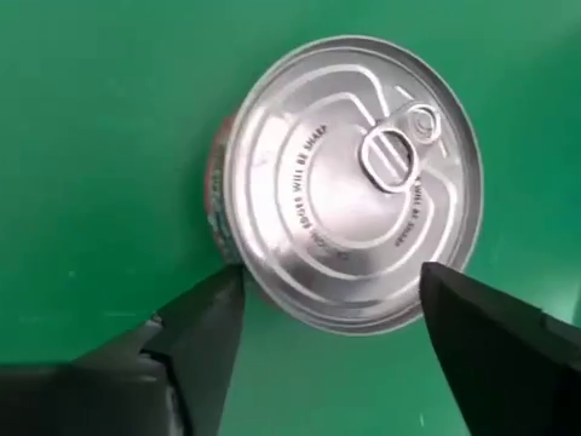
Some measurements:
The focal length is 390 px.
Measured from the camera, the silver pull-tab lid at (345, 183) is 4.3 inches away.
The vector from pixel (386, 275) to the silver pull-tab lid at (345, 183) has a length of 1.1 inches.
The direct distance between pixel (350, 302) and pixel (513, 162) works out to 4.8 inches.
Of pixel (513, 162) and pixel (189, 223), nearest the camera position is pixel (189, 223).
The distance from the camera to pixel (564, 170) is 7.7 inches.
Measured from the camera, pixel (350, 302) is 4.3 inches away.
